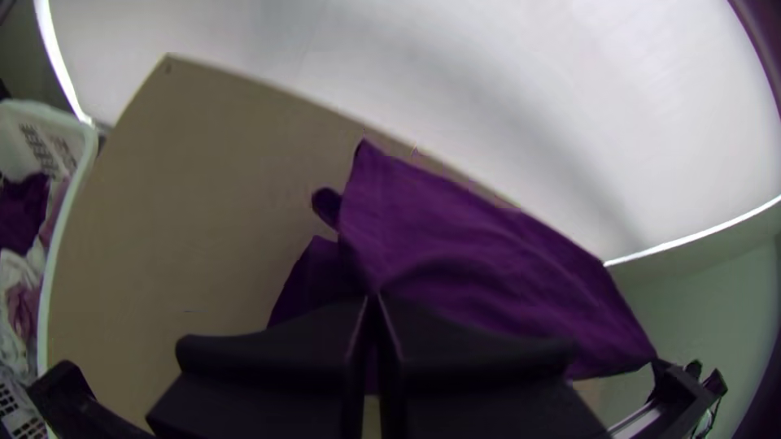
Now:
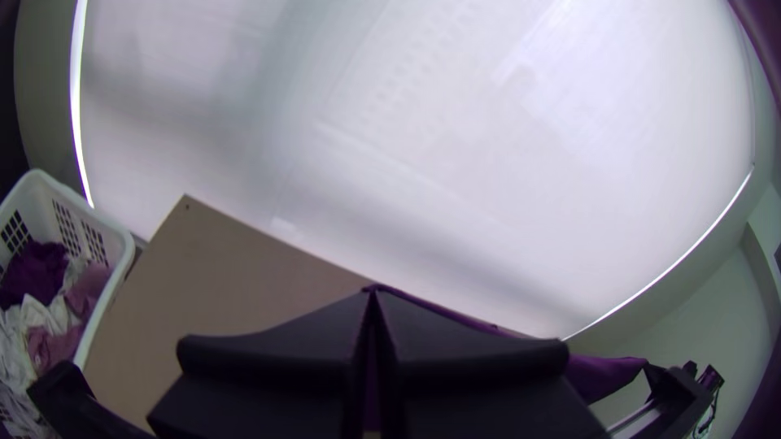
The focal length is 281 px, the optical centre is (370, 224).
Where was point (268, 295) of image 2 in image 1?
[283, 174]
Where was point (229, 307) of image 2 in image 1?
[223, 198]
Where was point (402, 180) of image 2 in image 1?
[494, 11]
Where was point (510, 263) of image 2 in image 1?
[600, 160]
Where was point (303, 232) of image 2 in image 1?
[336, 83]
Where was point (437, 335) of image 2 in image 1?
on the gripper
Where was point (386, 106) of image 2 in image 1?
out of view
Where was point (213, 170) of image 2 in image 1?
[203, 12]
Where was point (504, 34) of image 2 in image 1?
out of view
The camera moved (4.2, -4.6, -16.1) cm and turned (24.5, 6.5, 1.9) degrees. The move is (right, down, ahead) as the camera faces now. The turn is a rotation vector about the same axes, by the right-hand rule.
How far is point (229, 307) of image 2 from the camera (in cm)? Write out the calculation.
In image 1: (223, 198)
Lens distortion: too large to triangulate
Estimated depth ≈ 39.1 cm
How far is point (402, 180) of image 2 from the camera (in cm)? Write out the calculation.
In image 1: (494, 11)
Lens distortion: too large to triangulate
Estimated depth ≈ 45.9 cm
